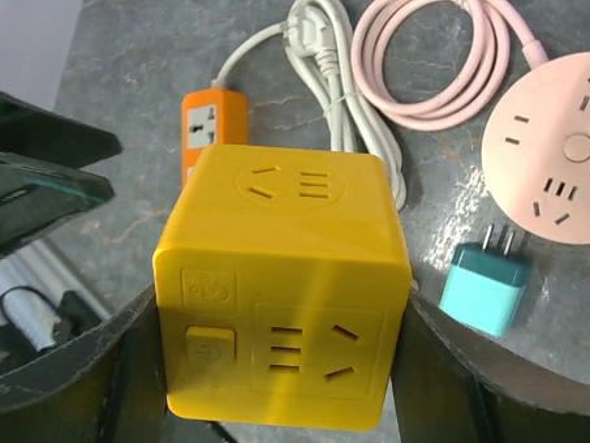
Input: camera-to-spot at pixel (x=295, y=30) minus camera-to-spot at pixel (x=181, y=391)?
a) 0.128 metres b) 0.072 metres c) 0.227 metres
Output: c)
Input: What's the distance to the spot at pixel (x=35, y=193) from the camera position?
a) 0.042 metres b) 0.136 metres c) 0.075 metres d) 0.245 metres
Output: d)
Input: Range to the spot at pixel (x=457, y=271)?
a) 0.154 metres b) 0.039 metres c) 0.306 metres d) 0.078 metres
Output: c)
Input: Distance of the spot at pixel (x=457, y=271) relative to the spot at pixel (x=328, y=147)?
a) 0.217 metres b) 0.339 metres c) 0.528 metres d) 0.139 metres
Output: d)
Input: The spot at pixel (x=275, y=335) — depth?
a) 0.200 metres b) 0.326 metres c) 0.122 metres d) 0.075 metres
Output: c)
